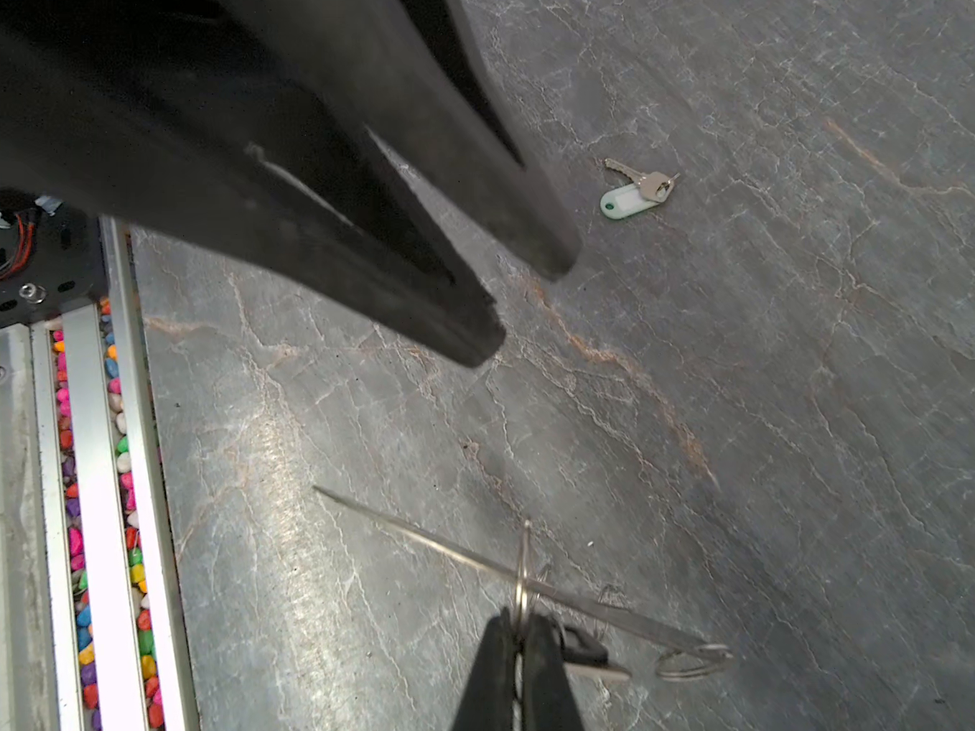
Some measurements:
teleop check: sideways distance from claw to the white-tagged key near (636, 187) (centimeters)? About 9.3 centimeters right, I think.
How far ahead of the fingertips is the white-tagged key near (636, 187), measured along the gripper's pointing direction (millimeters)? 303 millimeters from the fingertips.
